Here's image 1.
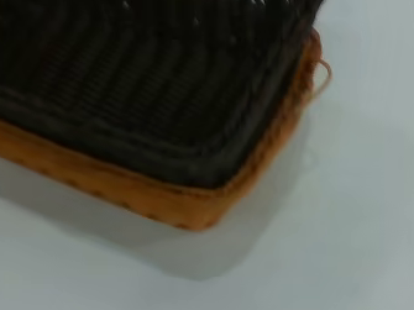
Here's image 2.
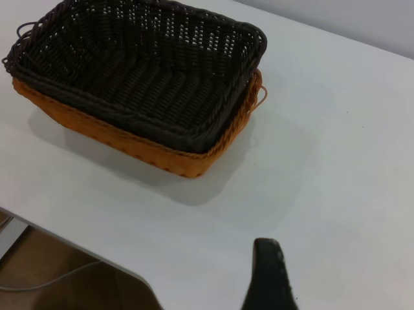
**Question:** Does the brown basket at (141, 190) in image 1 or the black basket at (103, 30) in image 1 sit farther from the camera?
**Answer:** As for the brown basket at (141, 190) in image 1 and the black basket at (103, 30) in image 1, the farther away is the black basket.

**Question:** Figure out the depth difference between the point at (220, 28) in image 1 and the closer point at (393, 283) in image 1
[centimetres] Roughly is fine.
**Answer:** The point at (220, 28) in image 1 sits deeper in the scene than the point at (393, 283) in image 1, by 8 cm.

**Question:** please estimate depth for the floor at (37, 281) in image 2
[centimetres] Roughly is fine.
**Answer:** The z-distance from the camera to the floor at (37, 281) in image 2 is 115 cm.

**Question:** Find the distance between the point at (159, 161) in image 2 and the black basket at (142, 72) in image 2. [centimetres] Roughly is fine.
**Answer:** The vector from the point at (159, 161) in image 2 to the black basket at (142, 72) in image 2 has a length of 18 cm.

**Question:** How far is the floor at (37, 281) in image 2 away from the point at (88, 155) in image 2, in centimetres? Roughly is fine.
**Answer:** Straight-line distance, the floor at (37, 281) in image 2 to the point at (88, 155) in image 2: 77 cm.

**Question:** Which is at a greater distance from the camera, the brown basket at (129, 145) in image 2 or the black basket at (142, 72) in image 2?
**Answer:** Of the brown basket at (129, 145) in image 2 and the black basket at (142, 72) in image 2, the one sitting further away is the black basket.

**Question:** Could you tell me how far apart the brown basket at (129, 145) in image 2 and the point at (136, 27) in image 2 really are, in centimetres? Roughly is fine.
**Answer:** The distance of the brown basket at (129, 145) in image 2 from the point at (136, 27) in image 2 is about 20 cm.

